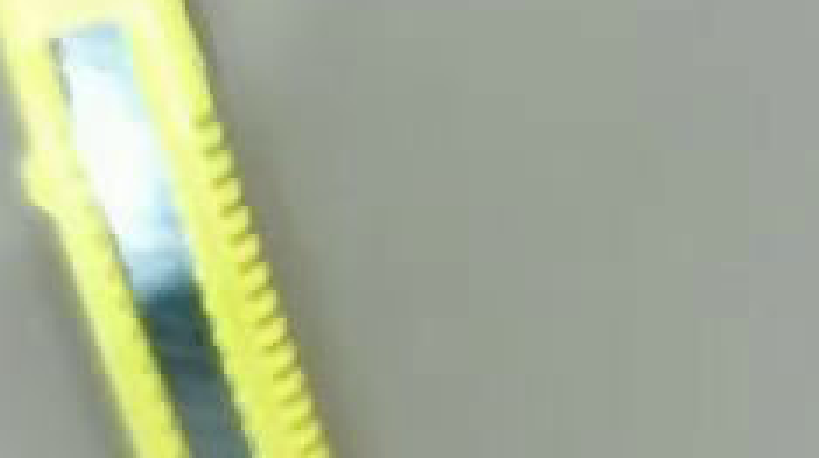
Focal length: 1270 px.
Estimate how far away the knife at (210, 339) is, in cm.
17.2
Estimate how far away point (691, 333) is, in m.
0.17
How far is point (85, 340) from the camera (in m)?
0.17
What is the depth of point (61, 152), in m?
0.16
